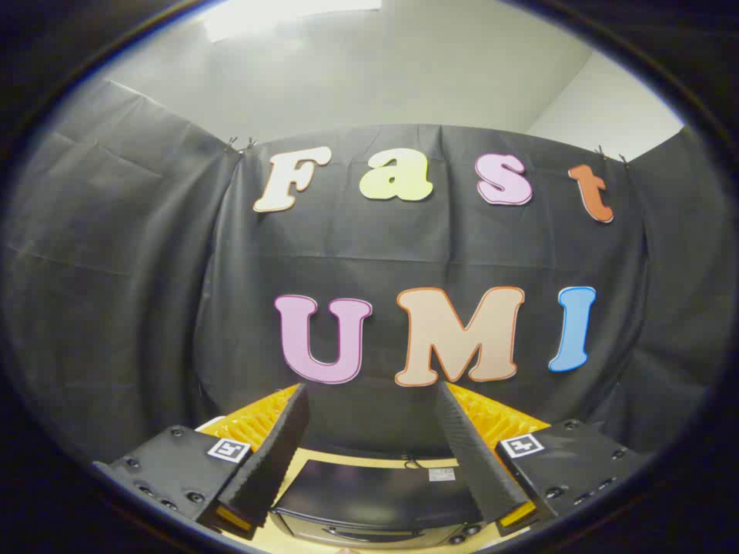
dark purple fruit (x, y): no dark purple fruit in view
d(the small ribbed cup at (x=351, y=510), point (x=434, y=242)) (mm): not visible
